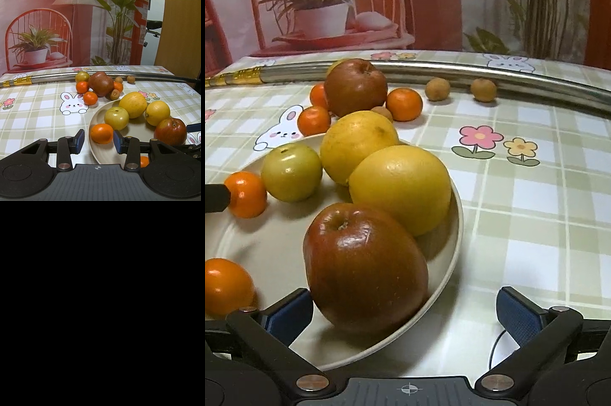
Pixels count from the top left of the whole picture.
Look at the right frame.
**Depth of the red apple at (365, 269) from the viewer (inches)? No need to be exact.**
5 in

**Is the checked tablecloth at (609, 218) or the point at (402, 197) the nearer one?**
the point at (402, 197)

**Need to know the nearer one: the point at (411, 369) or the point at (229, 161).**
the point at (411, 369)

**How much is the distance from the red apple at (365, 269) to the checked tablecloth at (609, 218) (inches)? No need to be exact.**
8 in

